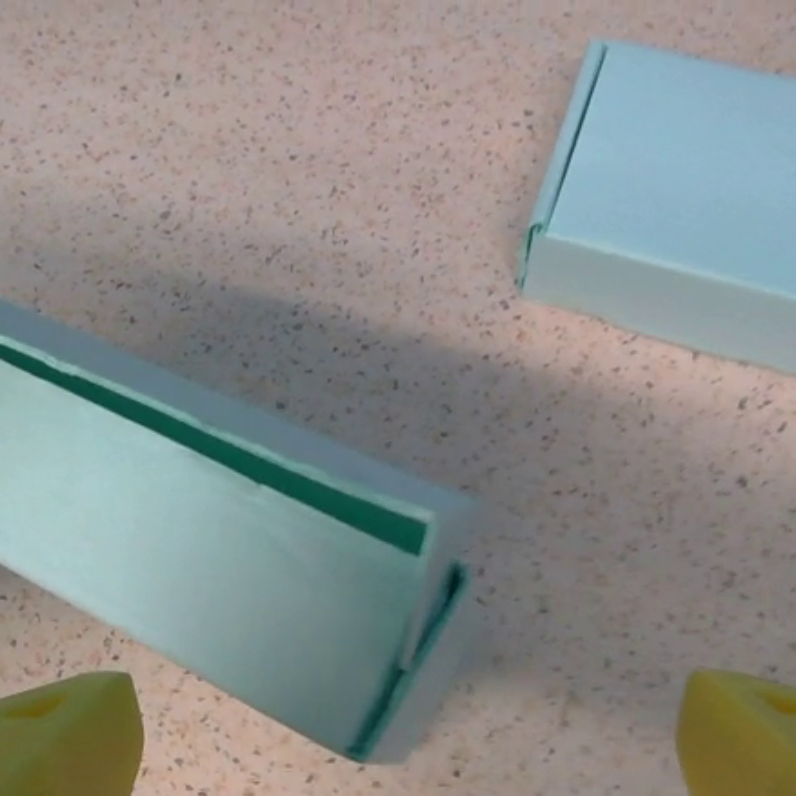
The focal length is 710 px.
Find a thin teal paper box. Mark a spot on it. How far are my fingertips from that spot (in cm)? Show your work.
Where the fingertips would meet: pixel (407, 707), depth: about 9.3 cm
Thin teal paper box: pixel (776, 222), depth: about 24.8 cm
Forward = object depth - fingertip depth = 24.8 - 9.3 = 15.5 cm
Right of the fingertips: about 13.2 cm
Down from the fingertips: about -11.2 cm
Straight-line distance = sqrt(forward^2 + right^2 + down^2) = sqrt(15.5^2 + 13.2^2 + (-11.2)^2) = 23.2 cm
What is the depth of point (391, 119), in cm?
32.9
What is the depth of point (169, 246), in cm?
30.5
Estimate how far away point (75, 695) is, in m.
0.082
